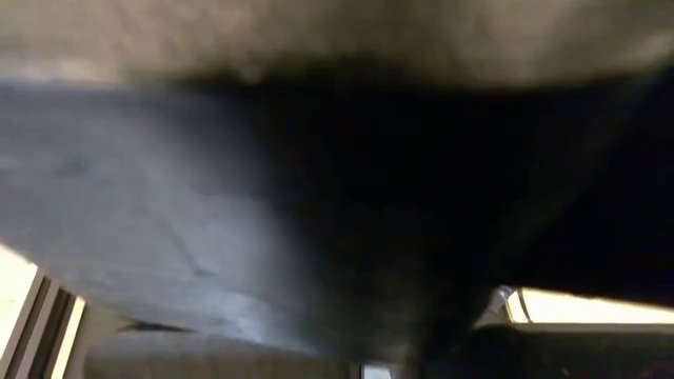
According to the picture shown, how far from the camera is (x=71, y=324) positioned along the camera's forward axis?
234 mm

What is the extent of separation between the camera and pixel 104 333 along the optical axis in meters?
0.233

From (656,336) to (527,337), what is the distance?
0.014m

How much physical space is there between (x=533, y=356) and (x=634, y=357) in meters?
0.011

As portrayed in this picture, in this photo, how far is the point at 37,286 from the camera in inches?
9.53

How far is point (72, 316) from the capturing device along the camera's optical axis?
237 mm

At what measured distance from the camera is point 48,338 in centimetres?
22.7

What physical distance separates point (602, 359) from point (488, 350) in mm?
11

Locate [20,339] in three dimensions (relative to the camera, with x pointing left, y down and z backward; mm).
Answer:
(209, 96, -221)

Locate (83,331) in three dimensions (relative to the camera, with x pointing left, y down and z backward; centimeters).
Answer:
(17.8, 9.6, -23.4)

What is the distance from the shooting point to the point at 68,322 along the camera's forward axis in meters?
0.235

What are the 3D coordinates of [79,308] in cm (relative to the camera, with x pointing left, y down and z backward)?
(18.6, 8.3, -24.0)

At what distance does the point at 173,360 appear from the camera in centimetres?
3.6

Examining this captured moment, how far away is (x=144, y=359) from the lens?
36 millimetres

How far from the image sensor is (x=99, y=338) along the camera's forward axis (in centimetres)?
23.1

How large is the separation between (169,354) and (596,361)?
1.76 inches
